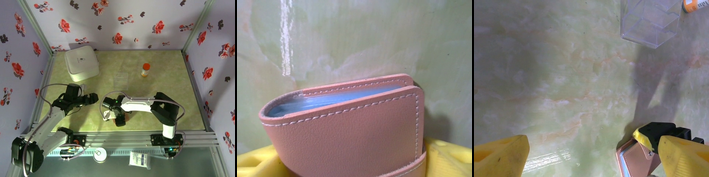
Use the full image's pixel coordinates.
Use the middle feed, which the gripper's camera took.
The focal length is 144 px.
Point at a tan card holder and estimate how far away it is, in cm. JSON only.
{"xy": [347, 136], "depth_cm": 6.0}
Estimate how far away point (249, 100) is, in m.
0.080
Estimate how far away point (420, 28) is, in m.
0.069
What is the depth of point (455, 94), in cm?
8.3
